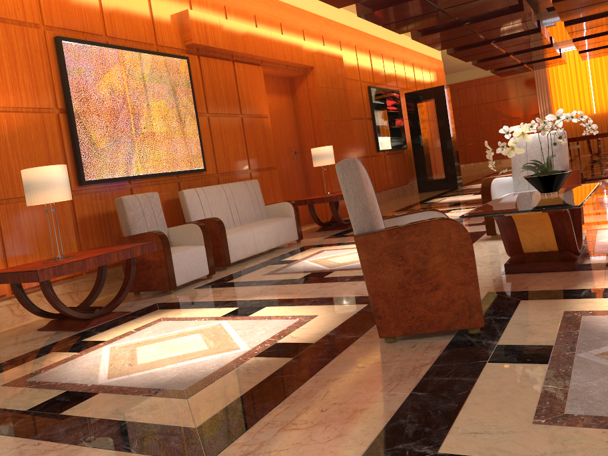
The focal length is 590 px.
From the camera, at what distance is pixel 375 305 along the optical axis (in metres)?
2.98

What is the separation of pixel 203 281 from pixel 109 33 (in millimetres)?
2864

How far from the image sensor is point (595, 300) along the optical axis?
326cm

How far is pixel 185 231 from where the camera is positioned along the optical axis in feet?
19.7

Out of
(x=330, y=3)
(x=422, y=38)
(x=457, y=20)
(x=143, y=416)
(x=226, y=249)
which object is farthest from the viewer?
(x=422, y=38)

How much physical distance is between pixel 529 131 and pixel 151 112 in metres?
19.7

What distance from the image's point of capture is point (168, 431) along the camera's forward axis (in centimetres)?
235

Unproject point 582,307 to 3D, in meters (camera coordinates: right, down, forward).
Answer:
(1.47, 0.42, 3.17)

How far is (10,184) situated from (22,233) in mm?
441

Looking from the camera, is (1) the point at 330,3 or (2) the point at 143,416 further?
(1) the point at 330,3

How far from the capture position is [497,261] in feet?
15.5

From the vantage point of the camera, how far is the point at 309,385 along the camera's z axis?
262 cm

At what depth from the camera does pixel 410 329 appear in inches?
117

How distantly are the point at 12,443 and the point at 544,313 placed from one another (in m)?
2.61

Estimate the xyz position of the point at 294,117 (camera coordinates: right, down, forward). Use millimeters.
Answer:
(-168, -1986, 10524)

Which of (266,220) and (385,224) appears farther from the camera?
(266,220)

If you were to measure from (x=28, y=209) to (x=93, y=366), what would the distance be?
7.79 feet

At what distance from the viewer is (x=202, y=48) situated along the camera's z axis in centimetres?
760

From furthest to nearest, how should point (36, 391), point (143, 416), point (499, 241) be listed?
point (499, 241)
point (36, 391)
point (143, 416)

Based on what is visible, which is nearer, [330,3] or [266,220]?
[266,220]

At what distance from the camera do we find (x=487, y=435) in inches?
76.4

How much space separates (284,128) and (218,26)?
8.91 ft

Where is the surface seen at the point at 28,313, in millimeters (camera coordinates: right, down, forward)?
(-2425, 757, 5184)
